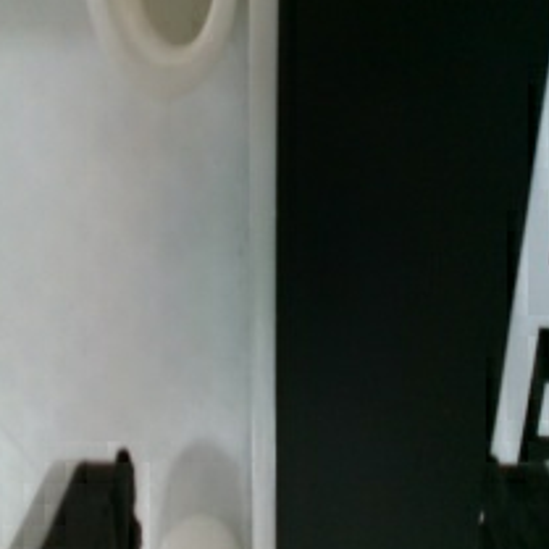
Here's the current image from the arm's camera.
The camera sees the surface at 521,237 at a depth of 14.4cm.
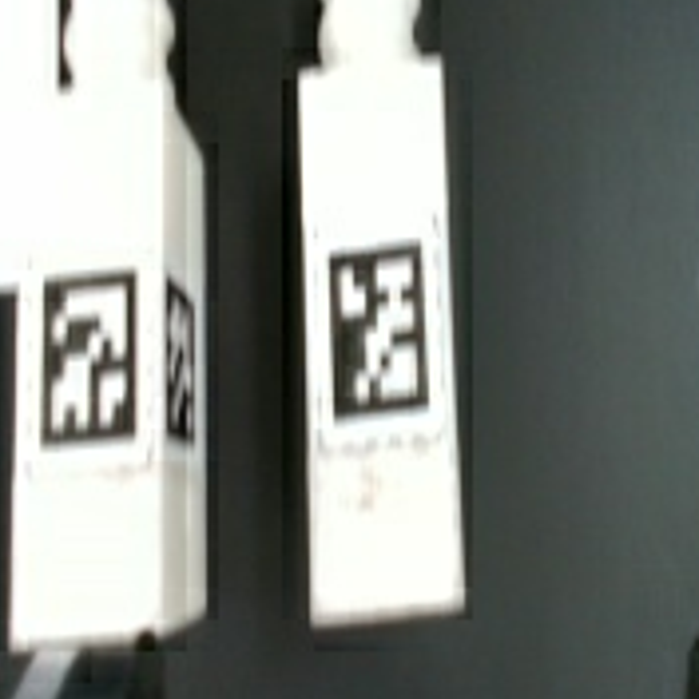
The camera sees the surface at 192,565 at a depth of 14.5cm.
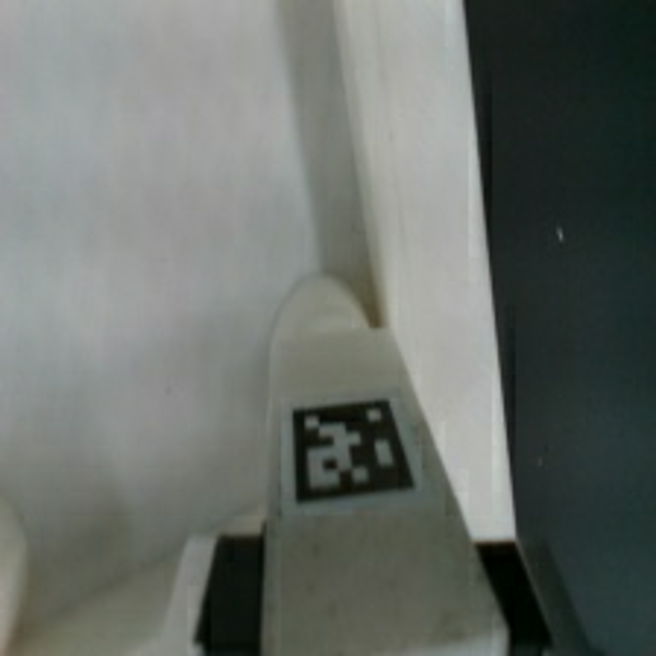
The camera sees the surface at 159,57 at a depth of 12.7cm.
